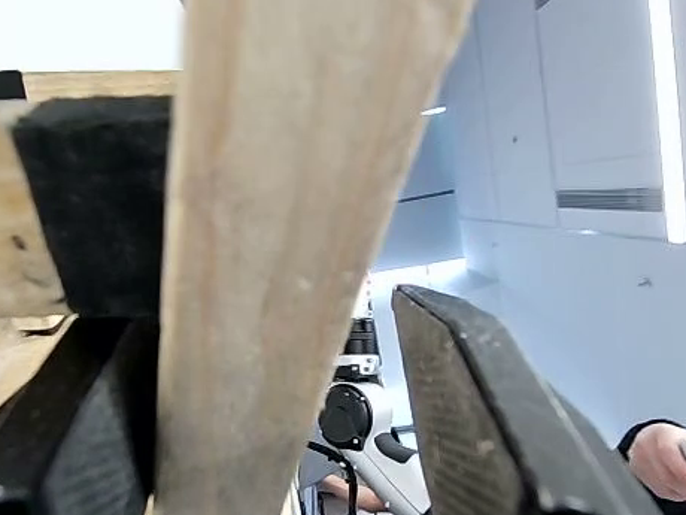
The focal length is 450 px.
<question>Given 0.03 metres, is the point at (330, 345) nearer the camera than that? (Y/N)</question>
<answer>N</answer>
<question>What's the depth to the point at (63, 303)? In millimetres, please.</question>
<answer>About 62 millimetres from the camera.</answer>
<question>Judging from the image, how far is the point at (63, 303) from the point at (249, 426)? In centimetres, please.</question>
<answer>Somewhere around 3.3 centimetres.</answer>
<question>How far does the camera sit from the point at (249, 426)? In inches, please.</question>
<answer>Its depth is about 2.6 inches.</answer>
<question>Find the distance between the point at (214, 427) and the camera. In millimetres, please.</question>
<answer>Close to 65 millimetres.</answer>
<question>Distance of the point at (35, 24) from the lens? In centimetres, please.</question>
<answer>33.9 centimetres, roughly.</answer>
